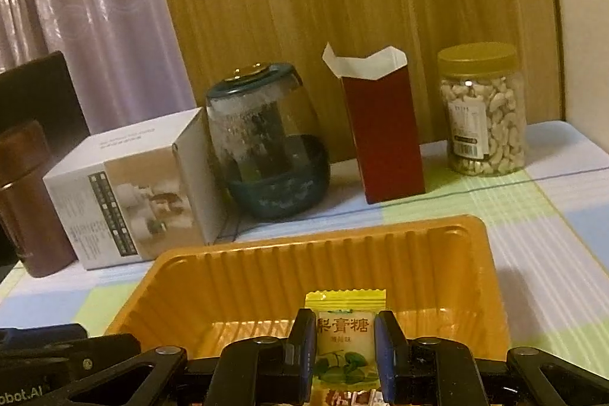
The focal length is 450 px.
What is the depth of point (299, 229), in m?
0.475
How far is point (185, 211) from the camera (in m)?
0.455
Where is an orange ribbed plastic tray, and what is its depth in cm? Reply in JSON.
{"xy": [322, 256], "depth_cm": 33.1}
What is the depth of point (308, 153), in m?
0.481
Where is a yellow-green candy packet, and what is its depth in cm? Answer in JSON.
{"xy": [346, 339], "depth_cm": 13.0}
